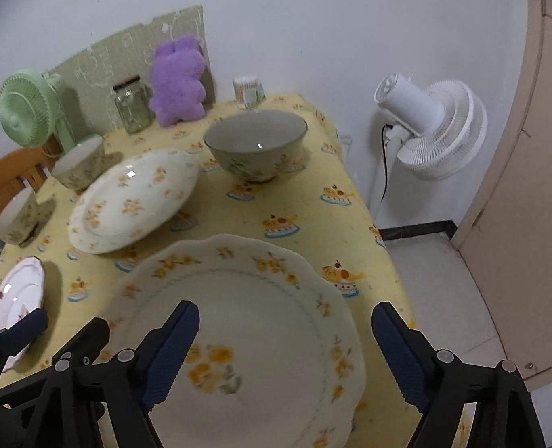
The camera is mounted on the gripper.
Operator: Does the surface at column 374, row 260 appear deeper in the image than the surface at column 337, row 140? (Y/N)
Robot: N
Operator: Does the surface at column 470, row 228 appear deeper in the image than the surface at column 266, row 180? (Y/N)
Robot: Y
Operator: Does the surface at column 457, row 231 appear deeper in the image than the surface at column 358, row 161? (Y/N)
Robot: Y
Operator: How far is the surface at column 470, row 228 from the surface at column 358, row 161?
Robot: around 0.707 metres
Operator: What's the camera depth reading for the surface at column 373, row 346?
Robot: around 0.169 metres
